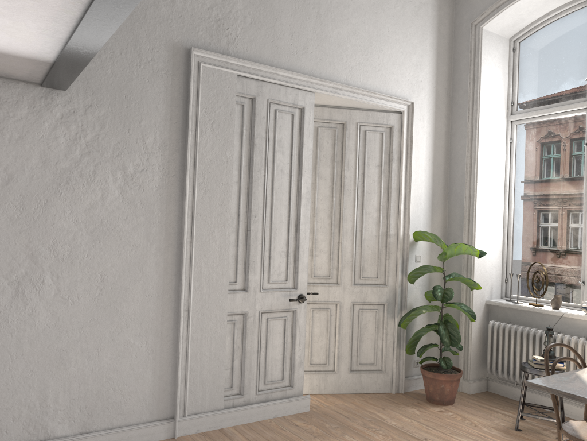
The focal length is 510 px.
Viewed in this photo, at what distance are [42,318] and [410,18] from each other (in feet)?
14.2

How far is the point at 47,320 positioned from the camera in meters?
3.35

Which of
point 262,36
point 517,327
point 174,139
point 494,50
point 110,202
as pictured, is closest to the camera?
point 110,202

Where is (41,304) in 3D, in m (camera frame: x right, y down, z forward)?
(-1.65, 0.52, 3.32)

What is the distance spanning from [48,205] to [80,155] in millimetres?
395

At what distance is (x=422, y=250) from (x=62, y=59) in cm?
380

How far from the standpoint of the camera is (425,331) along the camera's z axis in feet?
16.3

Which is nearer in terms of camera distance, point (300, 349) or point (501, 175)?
point (300, 349)

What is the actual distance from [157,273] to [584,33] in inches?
177

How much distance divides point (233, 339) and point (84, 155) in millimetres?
1819

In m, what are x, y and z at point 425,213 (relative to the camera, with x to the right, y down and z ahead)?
(1.38, -0.12, 5.30)

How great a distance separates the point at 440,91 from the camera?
5.41m

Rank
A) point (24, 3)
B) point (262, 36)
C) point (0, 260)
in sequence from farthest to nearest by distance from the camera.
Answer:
point (262, 36), point (0, 260), point (24, 3)

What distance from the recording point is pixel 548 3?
4954 millimetres

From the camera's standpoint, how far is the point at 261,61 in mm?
4207

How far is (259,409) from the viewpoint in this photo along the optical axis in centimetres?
420

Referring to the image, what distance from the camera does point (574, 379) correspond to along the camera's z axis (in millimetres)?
2942

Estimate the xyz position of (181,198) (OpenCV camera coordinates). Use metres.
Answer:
(-0.85, -0.20, 3.84)

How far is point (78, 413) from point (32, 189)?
153cm

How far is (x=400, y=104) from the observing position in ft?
16.7

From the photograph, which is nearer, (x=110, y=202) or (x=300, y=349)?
(x=110, y=202)

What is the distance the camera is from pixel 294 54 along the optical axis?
4.39 metres

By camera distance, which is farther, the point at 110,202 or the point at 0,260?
the point at 110,202
